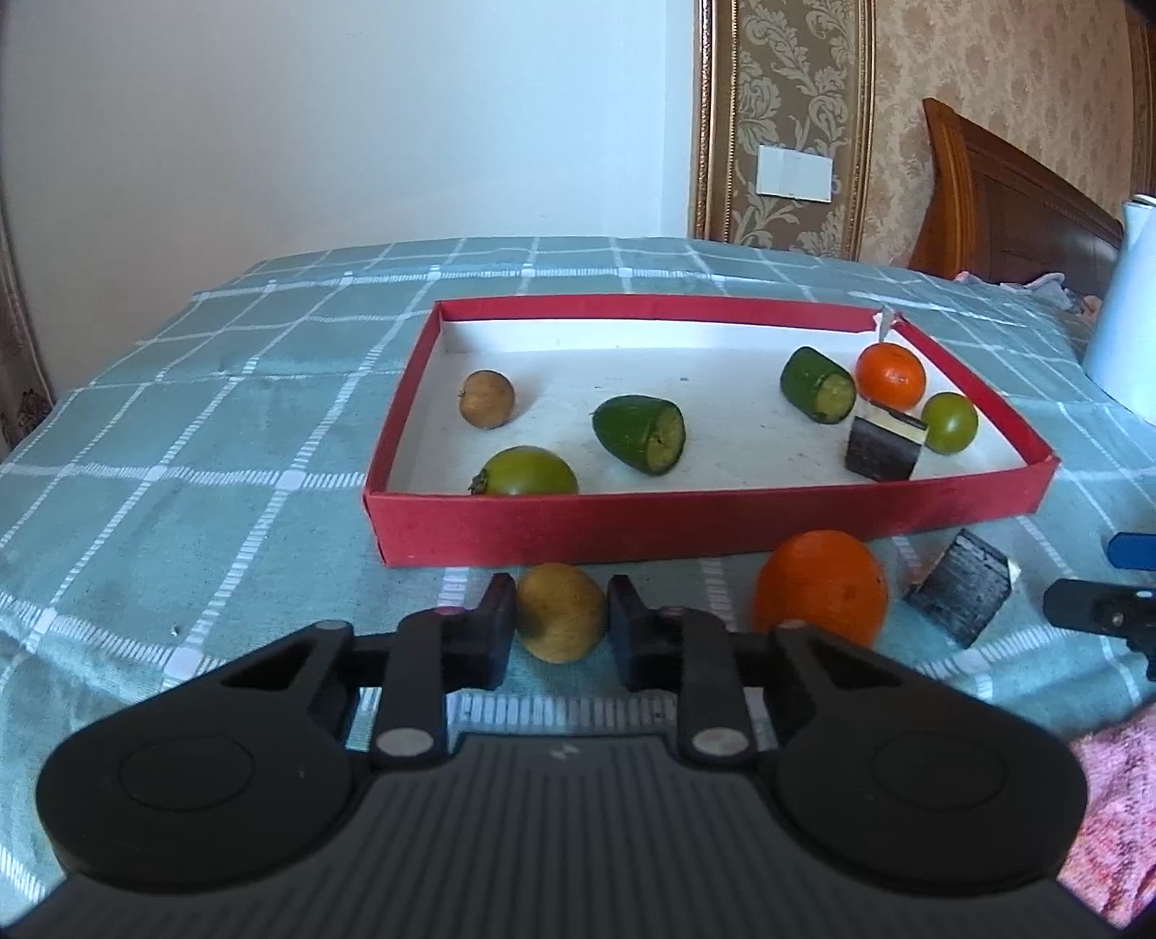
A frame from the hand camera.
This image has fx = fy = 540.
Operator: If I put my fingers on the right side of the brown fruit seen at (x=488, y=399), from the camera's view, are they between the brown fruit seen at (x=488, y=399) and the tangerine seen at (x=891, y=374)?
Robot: Yes.
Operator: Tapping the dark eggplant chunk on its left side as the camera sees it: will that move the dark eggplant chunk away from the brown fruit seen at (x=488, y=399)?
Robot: Yes.
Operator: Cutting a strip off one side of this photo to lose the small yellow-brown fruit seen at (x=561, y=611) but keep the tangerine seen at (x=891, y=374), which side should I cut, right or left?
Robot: Left.
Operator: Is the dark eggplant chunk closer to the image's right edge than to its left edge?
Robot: Yes.
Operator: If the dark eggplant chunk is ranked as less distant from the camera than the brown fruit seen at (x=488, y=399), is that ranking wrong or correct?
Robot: Correct.
